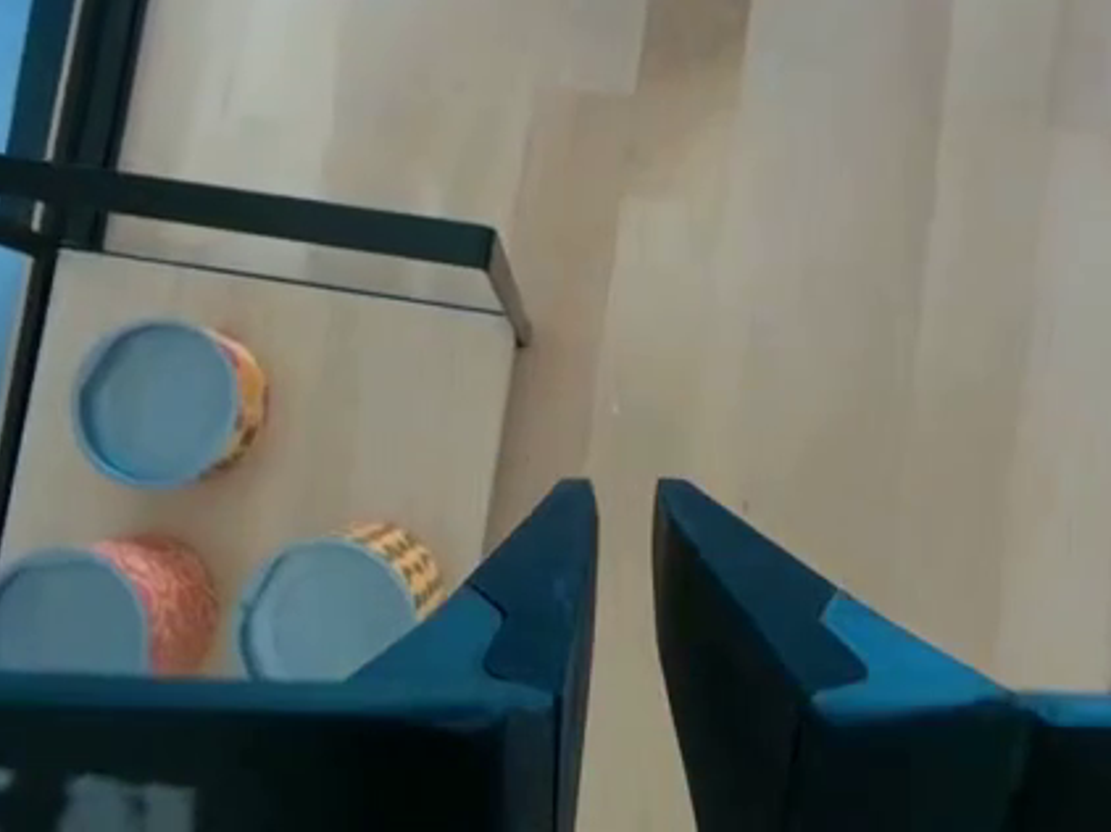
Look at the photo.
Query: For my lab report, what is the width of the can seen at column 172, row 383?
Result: About 70 millimeters
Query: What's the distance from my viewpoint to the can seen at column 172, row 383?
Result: About 318 millimeters
